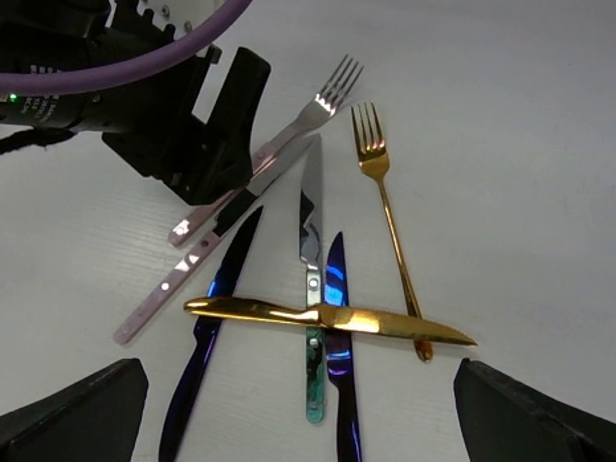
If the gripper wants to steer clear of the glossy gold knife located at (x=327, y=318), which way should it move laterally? left
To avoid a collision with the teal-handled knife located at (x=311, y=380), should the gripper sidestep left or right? left
